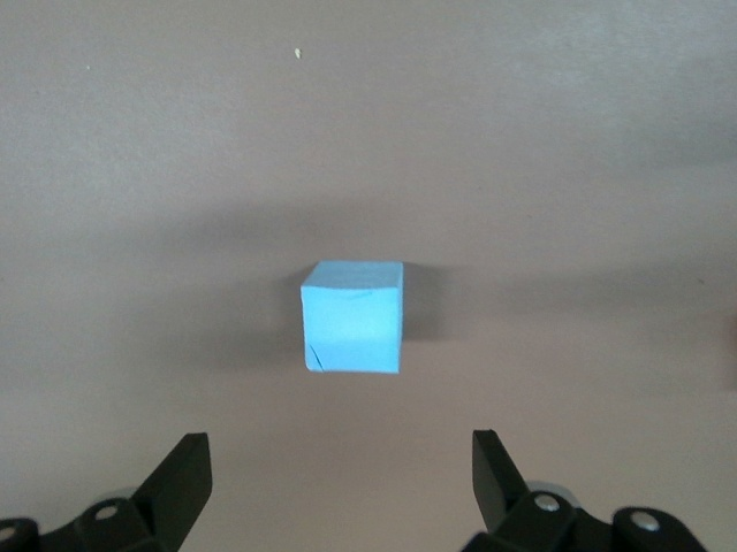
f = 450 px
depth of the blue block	27 centimeters.
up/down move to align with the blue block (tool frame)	Up: 3 centimeters.
